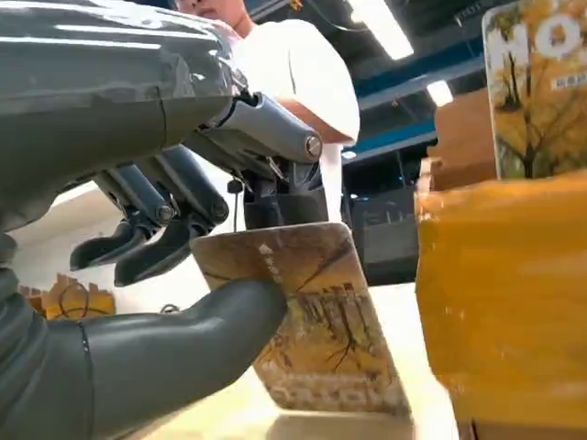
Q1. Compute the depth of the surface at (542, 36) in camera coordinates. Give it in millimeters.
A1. About 100 millimeters

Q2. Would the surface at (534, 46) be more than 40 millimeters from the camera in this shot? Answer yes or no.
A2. Yes

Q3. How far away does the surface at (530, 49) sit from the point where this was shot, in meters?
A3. About 0.101 meters

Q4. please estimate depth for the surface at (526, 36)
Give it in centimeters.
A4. About 10.1 centimeters

